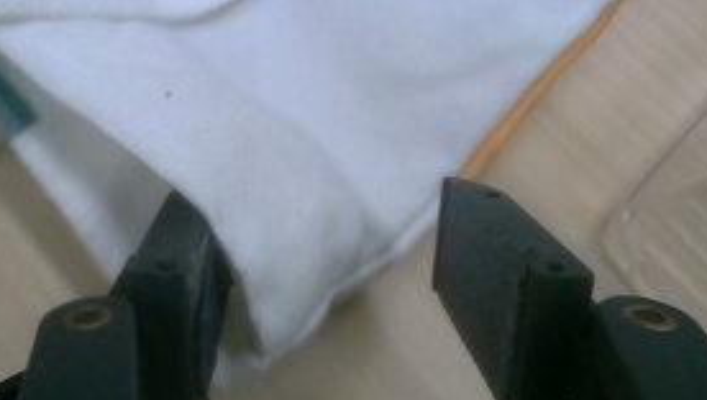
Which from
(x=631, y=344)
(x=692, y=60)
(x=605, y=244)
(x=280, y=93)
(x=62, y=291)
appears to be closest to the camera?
(x=631, y=344)

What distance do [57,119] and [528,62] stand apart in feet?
0.411

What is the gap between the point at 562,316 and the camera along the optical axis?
7.5 cm

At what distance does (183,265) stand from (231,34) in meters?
0.082

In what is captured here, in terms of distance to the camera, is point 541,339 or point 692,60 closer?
point 541,339

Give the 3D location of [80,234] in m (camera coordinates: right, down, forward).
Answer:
(-0.048, 0.006, 0.094)

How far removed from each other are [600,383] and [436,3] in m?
0.120

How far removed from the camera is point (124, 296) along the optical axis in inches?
2.70

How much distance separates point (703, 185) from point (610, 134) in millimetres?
29

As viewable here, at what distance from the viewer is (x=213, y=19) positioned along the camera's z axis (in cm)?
13.5

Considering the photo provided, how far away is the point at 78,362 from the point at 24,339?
0.207 feet

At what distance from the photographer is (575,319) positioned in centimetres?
7.5

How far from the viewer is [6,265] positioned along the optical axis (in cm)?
11.0

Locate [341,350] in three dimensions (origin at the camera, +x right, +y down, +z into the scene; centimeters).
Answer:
(-0.3, 3.3, 12.5)

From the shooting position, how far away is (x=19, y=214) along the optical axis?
0.359 feet

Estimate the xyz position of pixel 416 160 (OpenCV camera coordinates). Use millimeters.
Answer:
(14, -10, 136)

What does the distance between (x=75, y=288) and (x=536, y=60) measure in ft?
0.441

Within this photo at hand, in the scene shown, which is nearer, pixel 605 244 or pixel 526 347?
pixel 526 347

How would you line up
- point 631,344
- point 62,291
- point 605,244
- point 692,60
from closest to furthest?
point 631,344, point 62,291, point 605,244, point 692,60

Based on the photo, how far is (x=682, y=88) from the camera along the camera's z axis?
182 mm

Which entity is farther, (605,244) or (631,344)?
(605,244)

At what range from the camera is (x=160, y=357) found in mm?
69

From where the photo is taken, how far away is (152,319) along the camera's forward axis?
6.9 cm
